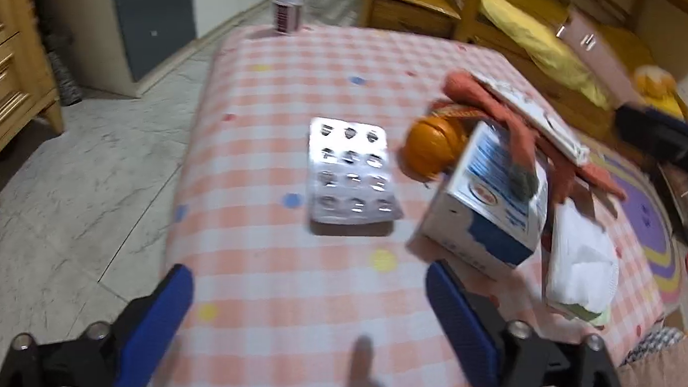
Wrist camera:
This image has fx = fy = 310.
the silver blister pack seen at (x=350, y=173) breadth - 5.9 centimeters
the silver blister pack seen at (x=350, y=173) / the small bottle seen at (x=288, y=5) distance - 24.6 centimeters
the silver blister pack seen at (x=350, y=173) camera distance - 21.0 centimeters
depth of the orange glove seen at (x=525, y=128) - 18.5 centimeters
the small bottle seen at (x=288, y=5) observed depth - 32.8 centimeters
